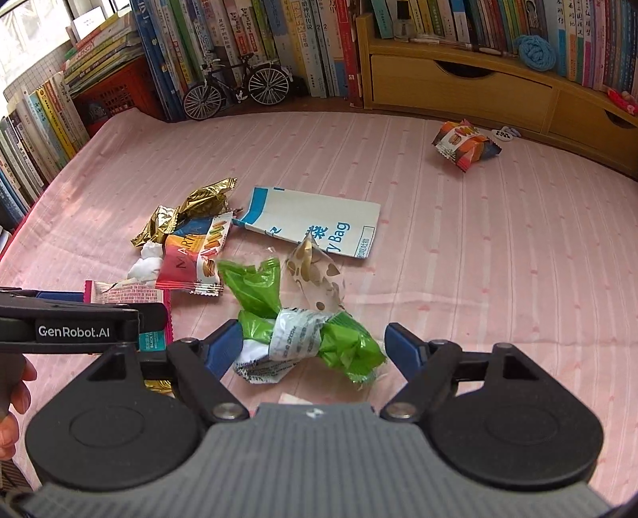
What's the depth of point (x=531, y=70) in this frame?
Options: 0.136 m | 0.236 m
0.236 m
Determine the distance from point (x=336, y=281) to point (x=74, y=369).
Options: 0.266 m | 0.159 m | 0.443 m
0.266 m
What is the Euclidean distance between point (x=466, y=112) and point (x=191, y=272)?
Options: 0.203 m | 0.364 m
0.364 m
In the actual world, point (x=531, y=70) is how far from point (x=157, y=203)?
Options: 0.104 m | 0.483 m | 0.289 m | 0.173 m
0.483 m
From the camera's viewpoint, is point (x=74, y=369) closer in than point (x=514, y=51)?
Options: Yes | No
Yes
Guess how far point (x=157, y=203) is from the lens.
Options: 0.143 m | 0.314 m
0.314 m
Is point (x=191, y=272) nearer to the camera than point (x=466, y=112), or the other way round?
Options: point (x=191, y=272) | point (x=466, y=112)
point (x=191, y=272)
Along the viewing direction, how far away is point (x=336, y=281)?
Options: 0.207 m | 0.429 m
0.207 m
